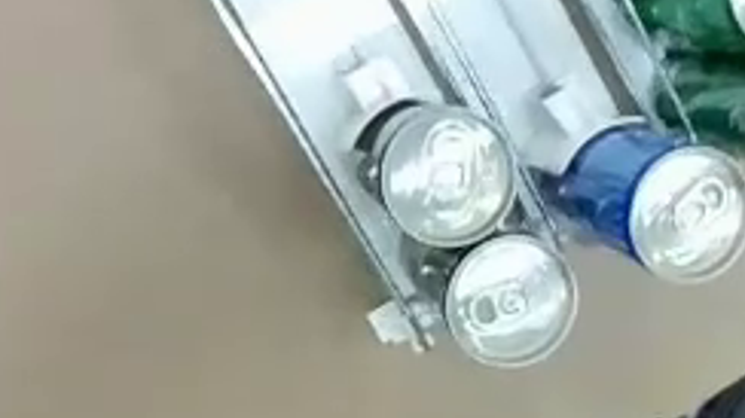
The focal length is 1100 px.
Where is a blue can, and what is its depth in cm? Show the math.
Pixel: (648, 190)
Opposite edges: (620, 250), (686, 137)
Size in the image = sqrt((686 - 620)^2 + (250 - 137)^2) = 131 px
Physical size ≈ 4.9 cm
Distance = focal length * physical size / size in the image = 1100 * 4.9 / 131 = 41.1 cm
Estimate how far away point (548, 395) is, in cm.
55.3
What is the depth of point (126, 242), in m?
0.529
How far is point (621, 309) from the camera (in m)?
0.548
